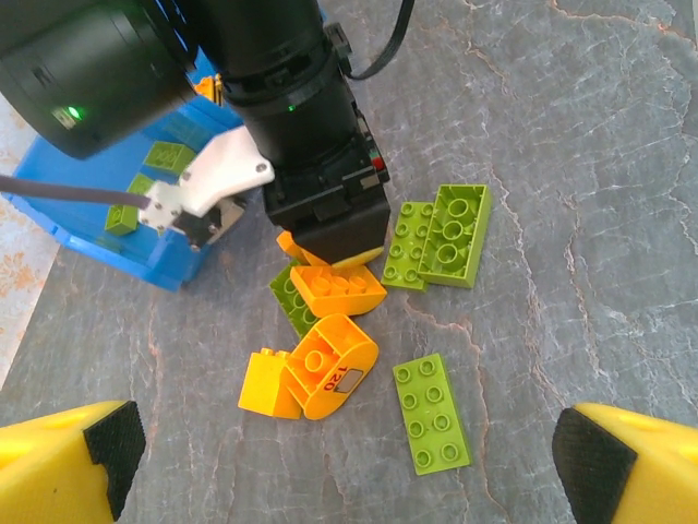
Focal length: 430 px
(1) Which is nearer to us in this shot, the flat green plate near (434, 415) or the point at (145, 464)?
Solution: flat green plate near (434, 415)
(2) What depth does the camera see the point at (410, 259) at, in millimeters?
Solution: 294
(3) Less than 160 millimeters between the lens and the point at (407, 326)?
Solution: no
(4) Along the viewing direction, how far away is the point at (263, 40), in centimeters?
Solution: 17.3
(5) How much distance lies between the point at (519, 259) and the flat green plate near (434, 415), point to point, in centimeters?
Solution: 10.8
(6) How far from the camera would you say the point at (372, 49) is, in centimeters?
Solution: 40.7
